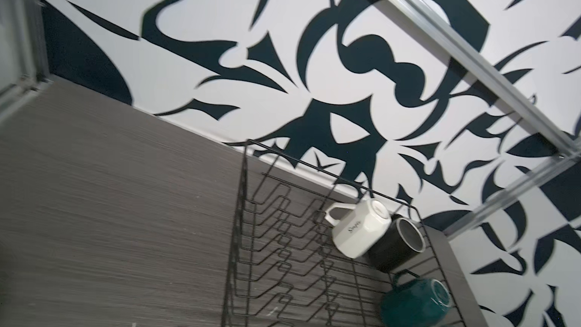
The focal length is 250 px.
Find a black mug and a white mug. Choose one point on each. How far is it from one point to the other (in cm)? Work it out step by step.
Black mug: at (401, 242), depth ~ 52.4 cm
White mug: at (358, 230), depth ~ 50.1 cm
Difference across the image ~ 9.6 cm
Depth difference = 52.4 - 50.1 = 2.3 cm
Total distance = sqrt(difference across the image**2 + depth difference**2) = sqrt(9.6**2 + 2.3**2) = 9.9 cm
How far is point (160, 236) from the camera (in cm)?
39.3
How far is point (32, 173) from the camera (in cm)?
35.1
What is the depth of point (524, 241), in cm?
77.3
